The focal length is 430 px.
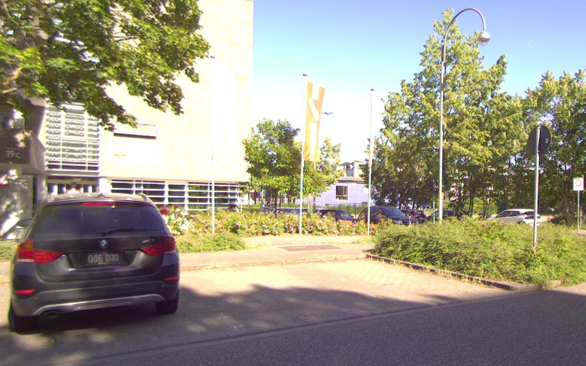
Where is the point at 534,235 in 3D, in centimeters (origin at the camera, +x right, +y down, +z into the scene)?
(559, 116, 931)

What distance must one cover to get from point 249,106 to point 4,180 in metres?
12.4

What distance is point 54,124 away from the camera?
21119mm

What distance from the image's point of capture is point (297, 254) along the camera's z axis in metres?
10.2

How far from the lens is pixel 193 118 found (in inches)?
916

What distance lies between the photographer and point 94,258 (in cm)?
487

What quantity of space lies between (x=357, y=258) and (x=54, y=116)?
665 inches

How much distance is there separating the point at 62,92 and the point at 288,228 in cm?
893

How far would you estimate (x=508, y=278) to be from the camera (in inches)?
290

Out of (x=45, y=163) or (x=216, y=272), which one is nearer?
(x=216, y=272)

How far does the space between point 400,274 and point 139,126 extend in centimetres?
1746

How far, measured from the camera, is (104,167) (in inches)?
848

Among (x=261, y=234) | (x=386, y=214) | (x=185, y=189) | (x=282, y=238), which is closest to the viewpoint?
(x=282, y=238)

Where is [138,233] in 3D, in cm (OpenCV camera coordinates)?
(-176, 57, 519)

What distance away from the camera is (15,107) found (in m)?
15.2

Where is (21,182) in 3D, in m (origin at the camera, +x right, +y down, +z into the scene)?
(-8.78, 0.01, 15.23)

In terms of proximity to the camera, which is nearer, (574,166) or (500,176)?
(574,166)

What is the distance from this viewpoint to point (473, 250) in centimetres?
839

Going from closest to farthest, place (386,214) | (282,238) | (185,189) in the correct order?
(282,238) → (386,214) → (185,189)

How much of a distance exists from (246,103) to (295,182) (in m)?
8.54

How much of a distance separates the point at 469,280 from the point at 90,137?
1909 centimetres

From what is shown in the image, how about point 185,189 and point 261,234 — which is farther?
point 185,189

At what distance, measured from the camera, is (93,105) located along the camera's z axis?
11541 millimetres
